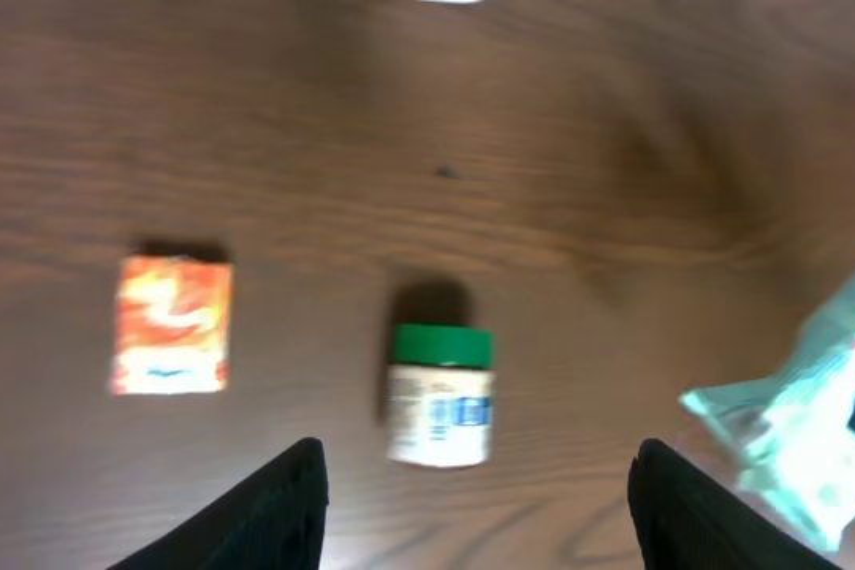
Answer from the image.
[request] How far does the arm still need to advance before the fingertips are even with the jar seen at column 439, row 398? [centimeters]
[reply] about 17.2 centimeters
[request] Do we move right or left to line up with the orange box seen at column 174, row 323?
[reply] left
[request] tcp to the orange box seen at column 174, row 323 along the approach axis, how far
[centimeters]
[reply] about 17.4 centimeters
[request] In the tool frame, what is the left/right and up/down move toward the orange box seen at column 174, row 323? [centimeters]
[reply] left 16.7 centimeters, down 7.2 centimeters
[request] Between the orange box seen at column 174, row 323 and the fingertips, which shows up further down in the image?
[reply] the fingertips
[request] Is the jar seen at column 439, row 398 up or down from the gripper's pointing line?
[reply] down
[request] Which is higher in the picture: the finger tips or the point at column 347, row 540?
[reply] the finger tips
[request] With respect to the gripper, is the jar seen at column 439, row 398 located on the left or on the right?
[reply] left
